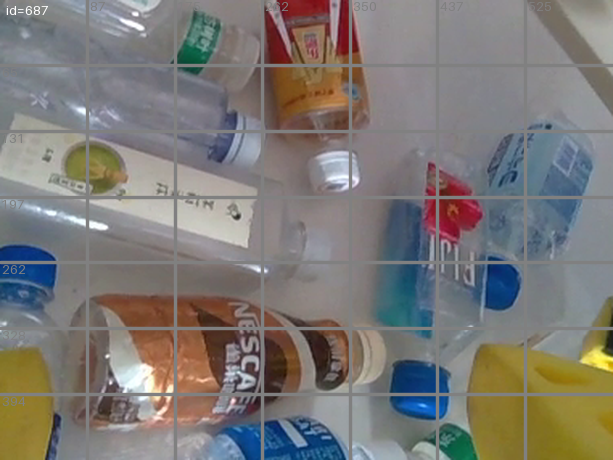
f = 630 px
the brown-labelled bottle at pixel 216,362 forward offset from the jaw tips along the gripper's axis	136 mm
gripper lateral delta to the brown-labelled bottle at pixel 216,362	Left 17 mm
